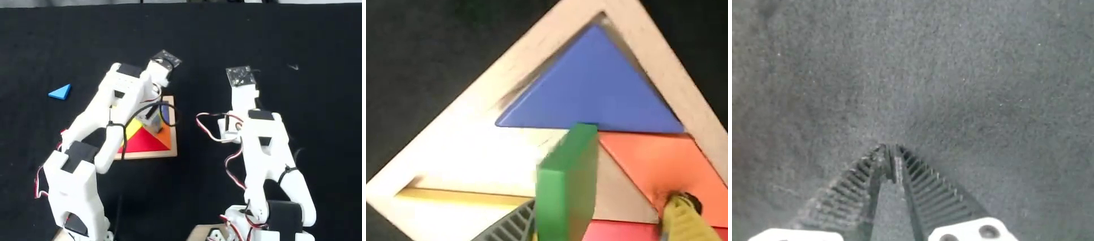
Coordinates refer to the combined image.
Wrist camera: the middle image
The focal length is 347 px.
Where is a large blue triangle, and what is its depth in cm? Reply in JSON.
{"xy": [591, 89], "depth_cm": 11.7}
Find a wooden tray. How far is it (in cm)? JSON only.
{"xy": [693, 124], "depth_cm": 12.0}
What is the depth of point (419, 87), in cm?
12.4
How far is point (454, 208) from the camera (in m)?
0.136
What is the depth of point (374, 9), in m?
0.114
